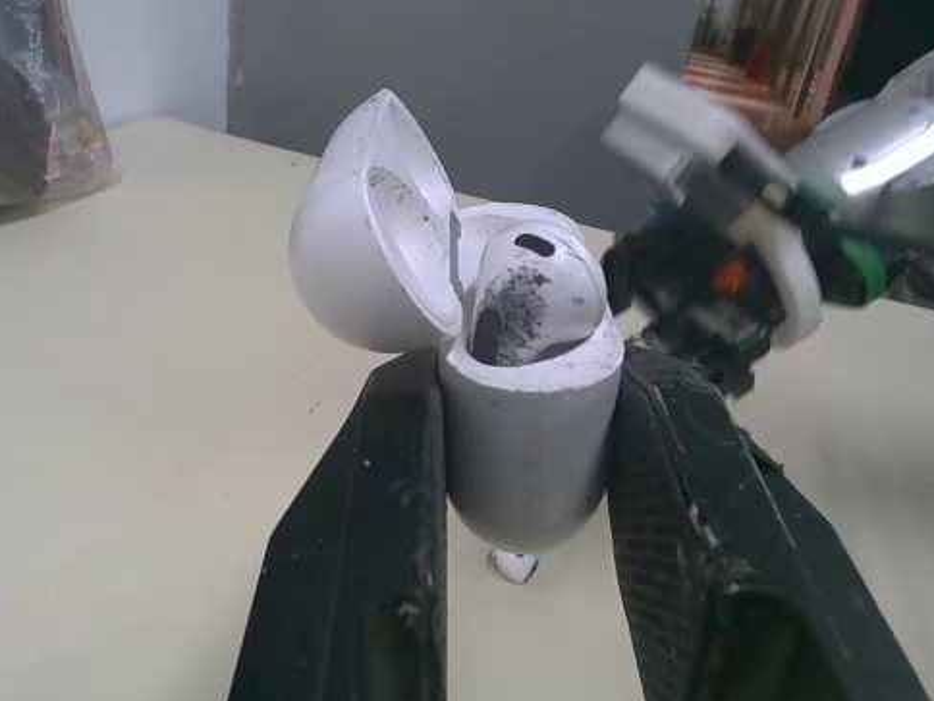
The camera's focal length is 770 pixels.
1. Loading items starting from the right side of the image, is the lid loaded before or after the white earbud at <541, 292>?
After
2. To put the lid on the opposite side of the white earbud at <541, 292> in the camera's view, should it be moved left or right?
Right
